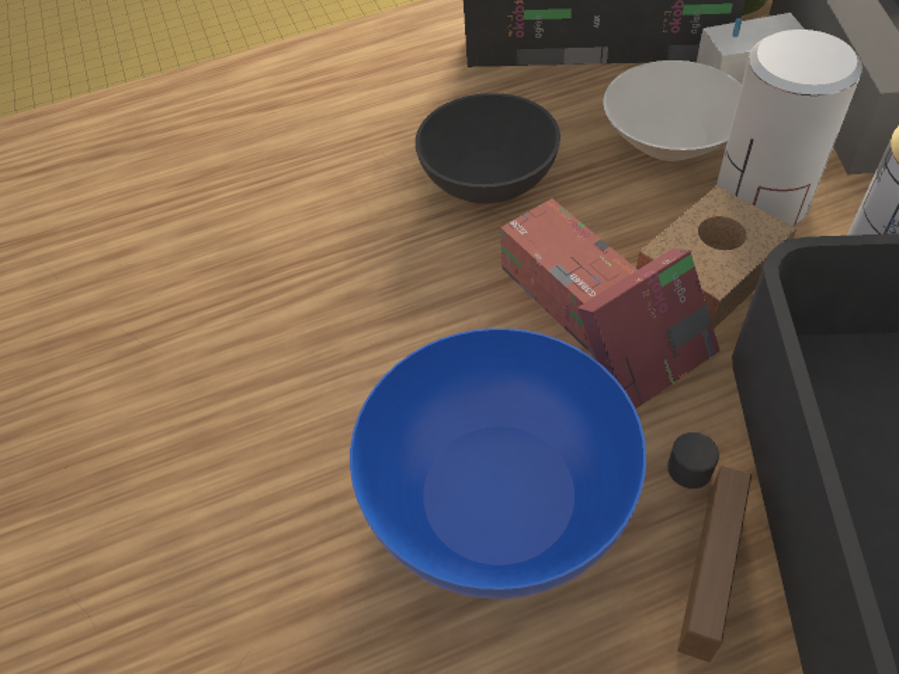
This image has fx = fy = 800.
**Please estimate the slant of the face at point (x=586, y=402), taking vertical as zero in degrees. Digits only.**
30

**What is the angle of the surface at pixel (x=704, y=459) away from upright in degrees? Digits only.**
89

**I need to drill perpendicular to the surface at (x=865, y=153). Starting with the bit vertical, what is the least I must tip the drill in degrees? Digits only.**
90

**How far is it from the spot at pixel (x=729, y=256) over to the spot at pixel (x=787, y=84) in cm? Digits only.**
10.8

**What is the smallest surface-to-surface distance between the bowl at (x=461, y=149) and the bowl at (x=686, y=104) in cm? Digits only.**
3.8

